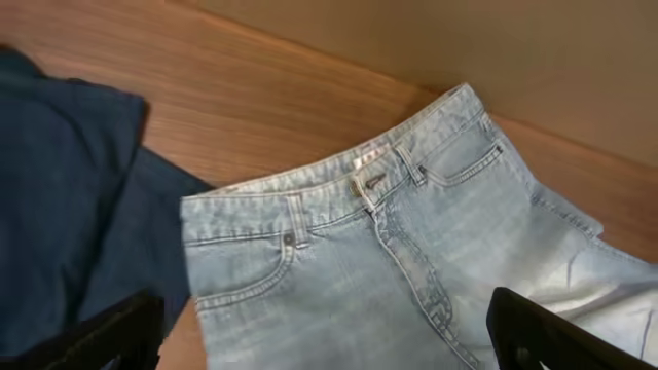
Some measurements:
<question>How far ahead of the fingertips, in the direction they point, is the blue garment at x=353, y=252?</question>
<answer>Approx. 20.0 cm.</answer>
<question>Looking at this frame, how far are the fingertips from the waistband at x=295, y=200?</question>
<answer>My estimate: 23.5 cm.</answer>
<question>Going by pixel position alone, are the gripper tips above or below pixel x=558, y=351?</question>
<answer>The gripper tips appear above pixel x=558, y=351 in the picture.</answer>
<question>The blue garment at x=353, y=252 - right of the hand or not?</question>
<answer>yes</answer>
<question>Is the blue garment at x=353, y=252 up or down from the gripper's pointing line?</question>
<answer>Shift down.</answer>
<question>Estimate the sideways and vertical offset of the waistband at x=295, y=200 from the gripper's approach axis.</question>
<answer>The gripper should go 3.4 cm to the left and 8.5 cm down.</answer>
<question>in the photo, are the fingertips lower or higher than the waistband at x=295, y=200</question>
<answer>In the photo, the fingertips appear lower than the waistband at x=295, y=200.</answer>
